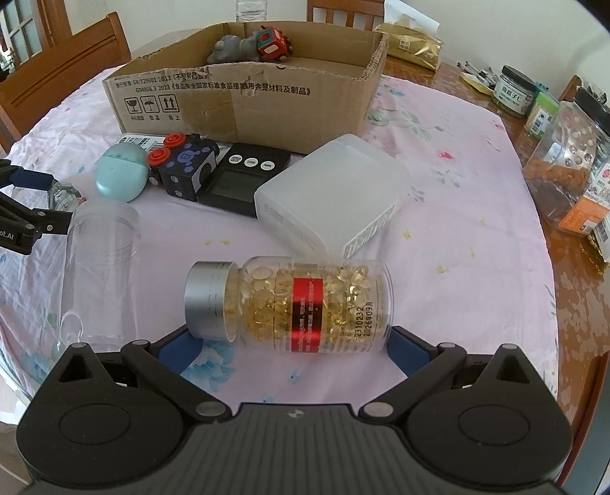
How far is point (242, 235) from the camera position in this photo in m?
0.181

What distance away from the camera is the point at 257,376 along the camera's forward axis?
0.135 meters

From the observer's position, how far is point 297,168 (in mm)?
163

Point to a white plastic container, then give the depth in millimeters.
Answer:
(331, 198), 151 millimeters

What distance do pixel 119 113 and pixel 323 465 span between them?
0.319 m

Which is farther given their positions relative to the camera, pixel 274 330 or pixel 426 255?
pixel 426 255

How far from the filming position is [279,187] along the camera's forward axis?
0.154 meters

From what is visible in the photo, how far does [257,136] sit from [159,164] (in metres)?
0.080

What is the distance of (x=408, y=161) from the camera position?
0.743 ft

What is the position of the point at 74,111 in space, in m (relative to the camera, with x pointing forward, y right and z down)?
(0.300, -0.352, -0.237)

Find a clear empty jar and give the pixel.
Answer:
(99,274)

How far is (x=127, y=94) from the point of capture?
19.6 cm

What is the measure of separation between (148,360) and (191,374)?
0.068 meters

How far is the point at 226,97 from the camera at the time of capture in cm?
18.4

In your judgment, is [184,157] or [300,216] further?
[184,157]

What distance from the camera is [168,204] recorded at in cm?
19.5

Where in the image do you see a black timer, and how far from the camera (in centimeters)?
(244, 175), 20.0 centimeters

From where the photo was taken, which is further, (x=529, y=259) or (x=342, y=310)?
(x=529, y=259)

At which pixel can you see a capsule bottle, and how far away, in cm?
(289, 304), 11.5 cm

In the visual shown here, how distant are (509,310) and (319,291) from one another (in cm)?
14.5

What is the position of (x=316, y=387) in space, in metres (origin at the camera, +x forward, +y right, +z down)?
(0.133, 0.010, 0.064)
